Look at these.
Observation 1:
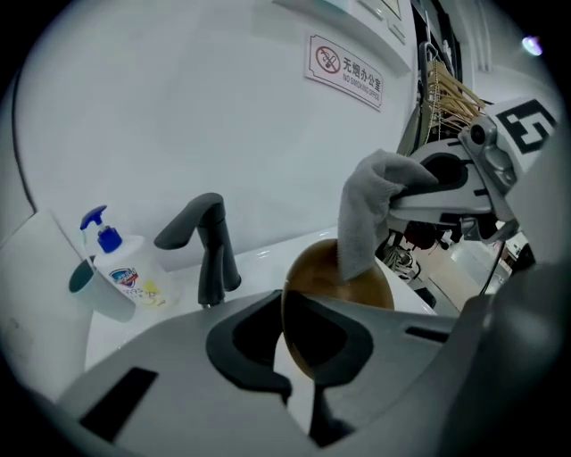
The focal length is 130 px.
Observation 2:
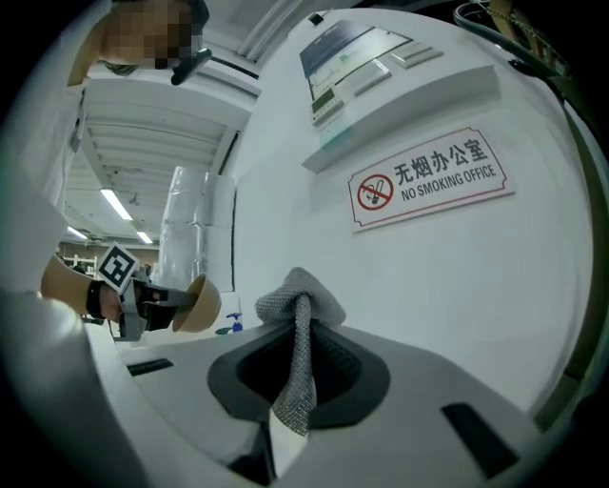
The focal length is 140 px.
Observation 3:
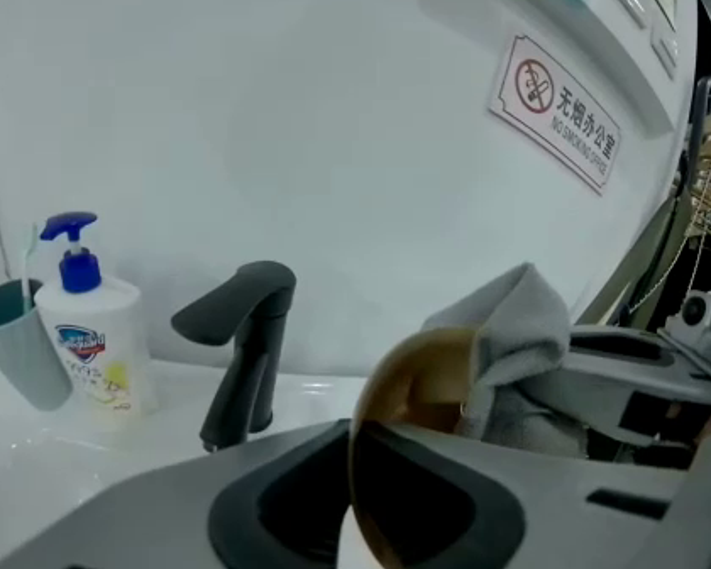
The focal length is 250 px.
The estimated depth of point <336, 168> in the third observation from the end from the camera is 31.3 cm.
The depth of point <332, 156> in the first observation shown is 29.1 cm.
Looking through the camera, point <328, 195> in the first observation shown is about 34.7 cm away.
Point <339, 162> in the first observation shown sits 30.7 cm from the camera.
